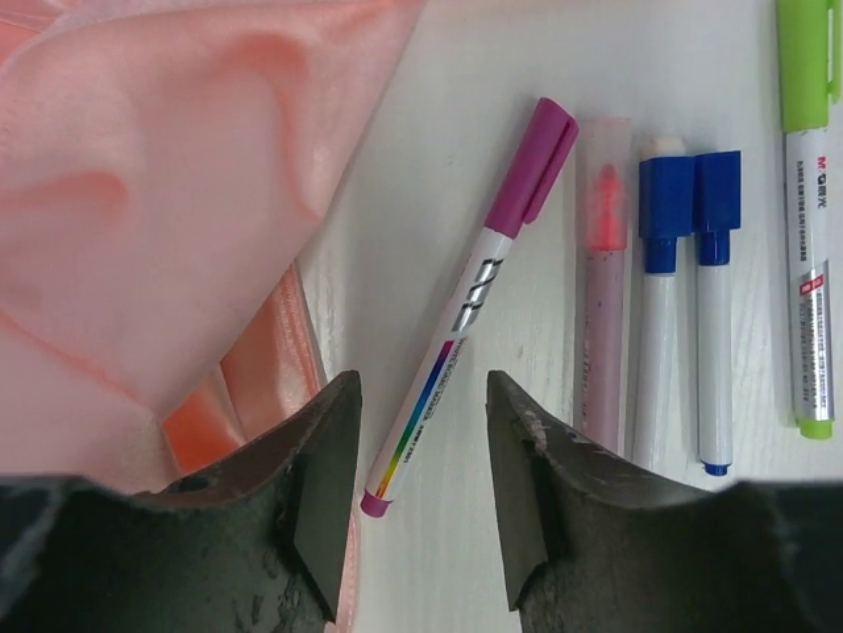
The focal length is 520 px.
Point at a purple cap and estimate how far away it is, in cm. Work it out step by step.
Location: (551, 132)
Endpoints: (506, 234), (562, 109)
Size in pixels = √((562 - 506)² + (234 - 109)²) = 137 px
Actual size ≈ 3.9 cm
Distance from the camera = focal length · actual size / size in pixels = 520 · 3.9 / 137 = 14.8 cm
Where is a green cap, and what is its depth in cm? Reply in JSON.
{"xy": [804, 40], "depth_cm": 14.9}
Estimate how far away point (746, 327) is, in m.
0.17
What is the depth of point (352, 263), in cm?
16.3
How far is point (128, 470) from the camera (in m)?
0.11
